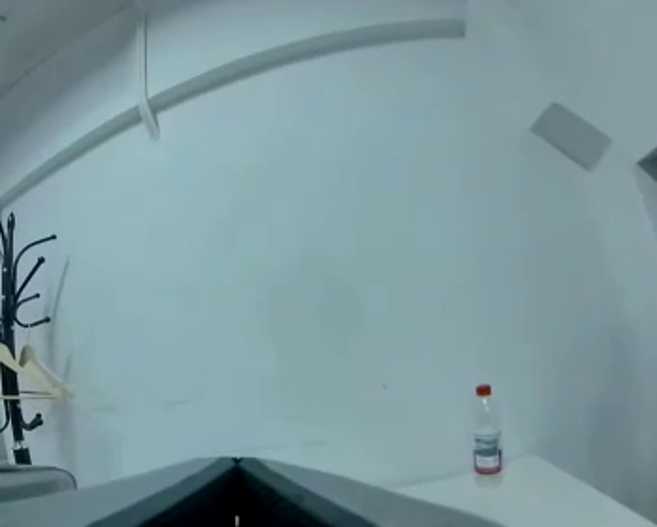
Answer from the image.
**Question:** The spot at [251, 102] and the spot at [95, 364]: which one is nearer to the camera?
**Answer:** The spot at [95, 364].

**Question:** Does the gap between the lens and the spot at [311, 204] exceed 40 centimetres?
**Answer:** Yes.

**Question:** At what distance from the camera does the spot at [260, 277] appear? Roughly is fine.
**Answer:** Approx. 78 centimetres.

